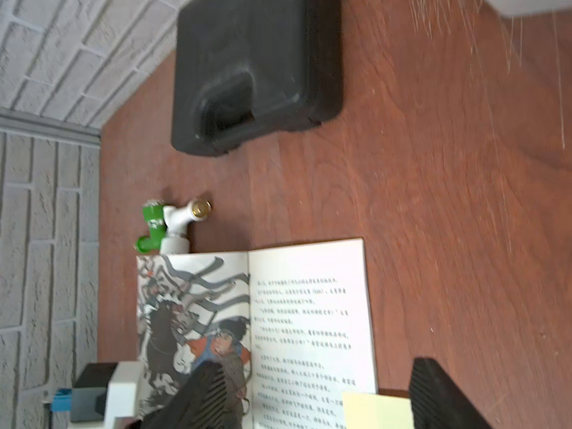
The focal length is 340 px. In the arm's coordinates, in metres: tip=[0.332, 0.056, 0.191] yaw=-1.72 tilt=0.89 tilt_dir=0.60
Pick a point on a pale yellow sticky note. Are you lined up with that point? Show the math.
Pale yellow sticky note: pixel (380, 424)
Where the gripper would land if lowered straight down: (493, 298)
Error right in the image ≈ -0.094 m
Error up in the image ≈ -0.104 m
Image right, in the arm's axes = (cos(yaw), sin(yaw)) = (cos(-1.72), sin(-1.72)) = (-0.149, -0.989)
Image up, in the arm's axes = (-sin(yaw), cos(yaw)) = (0.989, -0.149)
Move = error right × image right + error up × image up = -0.094 × (-0.149, -0.989) + (-0.104) × (0.989, -0.149) = (-0.089, 0.108) m
New position = tip + move = (0.332, 0.056) + (-0.089, 0.108) = (0.243, 0.164) m
Length of the move = √((-0.089)² + 0.108²) = 0.140 m
Lined up (within 0.02 m)? 0.140 ≥ 0.02, so no
